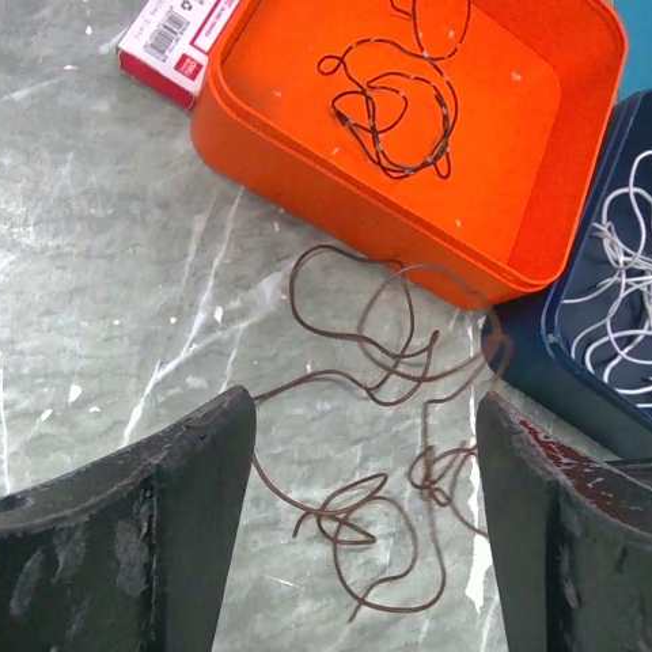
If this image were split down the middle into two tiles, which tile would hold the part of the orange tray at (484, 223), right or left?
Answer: right
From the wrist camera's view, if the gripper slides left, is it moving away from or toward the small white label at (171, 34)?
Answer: toward
